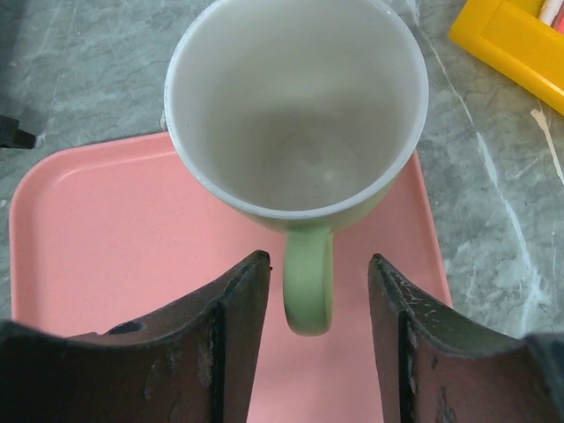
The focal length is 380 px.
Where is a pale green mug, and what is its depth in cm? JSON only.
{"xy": [296, 81], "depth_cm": 15.8}
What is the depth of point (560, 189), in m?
0.22
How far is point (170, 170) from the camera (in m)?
0.21
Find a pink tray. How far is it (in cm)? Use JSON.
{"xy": [124, 237], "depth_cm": 20.8}
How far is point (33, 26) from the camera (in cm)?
23.6
